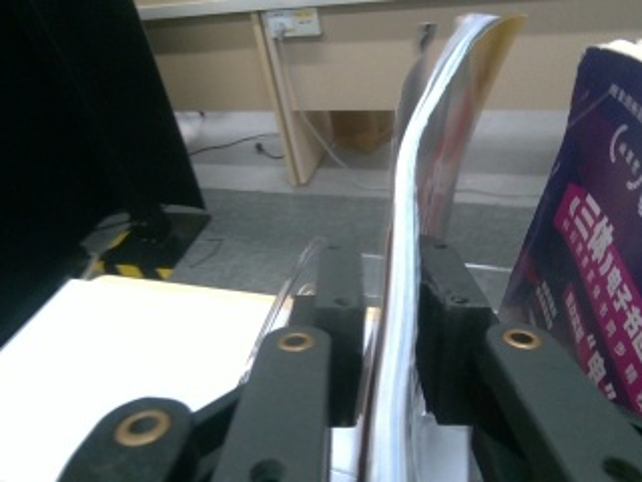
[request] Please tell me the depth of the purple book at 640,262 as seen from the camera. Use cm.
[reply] 13 centimetres
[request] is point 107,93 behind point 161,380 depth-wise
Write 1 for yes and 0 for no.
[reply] 1
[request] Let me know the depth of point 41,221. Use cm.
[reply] 138 centimetres
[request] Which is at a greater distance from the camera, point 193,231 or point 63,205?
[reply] point 193,231
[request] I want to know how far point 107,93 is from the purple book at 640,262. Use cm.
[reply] 141 centimetres
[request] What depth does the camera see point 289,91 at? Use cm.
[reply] 158 centimetres
